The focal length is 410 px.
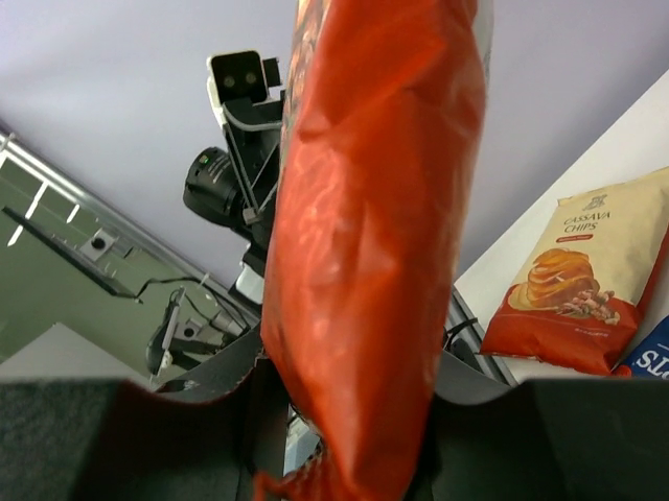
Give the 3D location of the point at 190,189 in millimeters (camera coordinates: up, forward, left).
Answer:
(63, 393, 142)

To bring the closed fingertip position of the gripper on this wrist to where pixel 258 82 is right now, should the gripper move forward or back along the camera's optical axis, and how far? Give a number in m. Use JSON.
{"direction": "forward", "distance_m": 0.194}

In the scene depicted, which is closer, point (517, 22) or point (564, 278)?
point (564, 278)

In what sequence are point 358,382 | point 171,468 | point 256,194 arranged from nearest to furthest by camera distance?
point 171,468, point 358,382, point 256,194

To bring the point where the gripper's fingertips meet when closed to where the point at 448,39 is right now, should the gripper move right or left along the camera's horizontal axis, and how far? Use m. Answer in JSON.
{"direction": "right", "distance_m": 0.021}

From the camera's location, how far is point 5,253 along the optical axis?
2.392 m

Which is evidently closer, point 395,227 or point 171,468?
point 171,468

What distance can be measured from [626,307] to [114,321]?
108.30 inches

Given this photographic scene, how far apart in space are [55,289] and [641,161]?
114.19 inches

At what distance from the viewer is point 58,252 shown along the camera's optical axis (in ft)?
2.175

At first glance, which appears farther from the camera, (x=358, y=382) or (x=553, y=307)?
(x=553, y=307)

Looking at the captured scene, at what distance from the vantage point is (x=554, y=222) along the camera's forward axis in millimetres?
572

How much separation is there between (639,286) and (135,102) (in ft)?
2.586

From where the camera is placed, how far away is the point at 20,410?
0.107 ft

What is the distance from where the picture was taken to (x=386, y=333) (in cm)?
6.9

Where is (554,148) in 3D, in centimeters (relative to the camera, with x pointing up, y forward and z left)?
(19.5, 74.3, -39.5)

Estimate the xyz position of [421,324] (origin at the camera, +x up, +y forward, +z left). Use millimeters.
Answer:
(-12, 72, -15)

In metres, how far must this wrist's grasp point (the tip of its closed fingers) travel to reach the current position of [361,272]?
0.080

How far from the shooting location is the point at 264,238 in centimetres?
38.9

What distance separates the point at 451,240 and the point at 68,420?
0.062 metres

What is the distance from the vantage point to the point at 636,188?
1.588ft

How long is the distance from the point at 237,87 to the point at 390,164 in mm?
306

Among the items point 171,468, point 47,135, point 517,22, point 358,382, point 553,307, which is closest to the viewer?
point 171,468

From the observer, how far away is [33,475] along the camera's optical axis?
0.030 metres

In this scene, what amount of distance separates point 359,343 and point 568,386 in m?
0.040

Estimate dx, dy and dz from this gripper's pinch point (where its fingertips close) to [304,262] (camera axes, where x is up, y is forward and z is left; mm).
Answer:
(18, -69, 5)

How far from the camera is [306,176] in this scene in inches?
3.25
